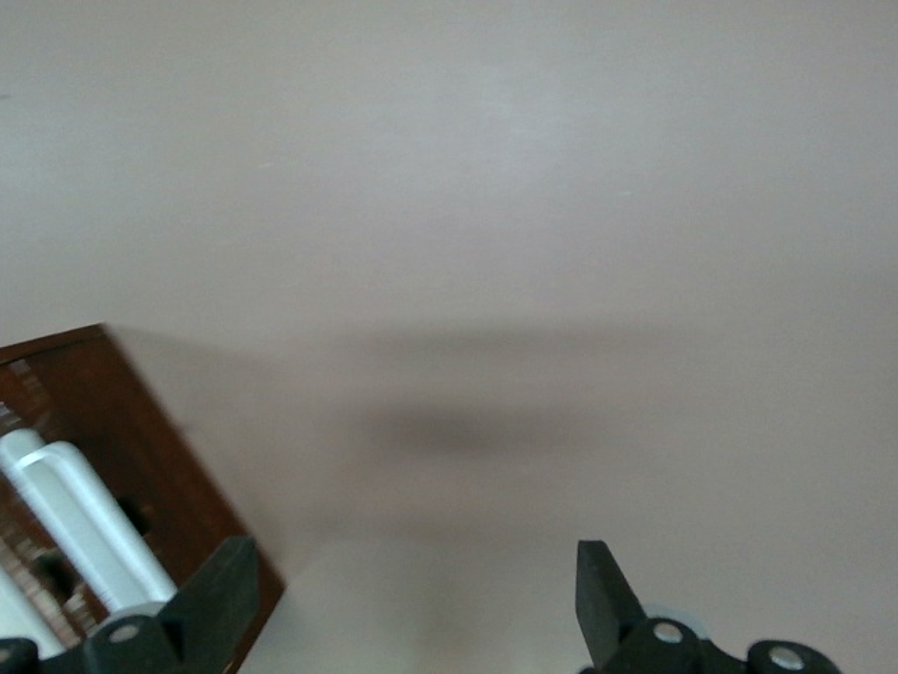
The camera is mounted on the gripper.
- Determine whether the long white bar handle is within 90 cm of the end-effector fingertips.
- Yep.
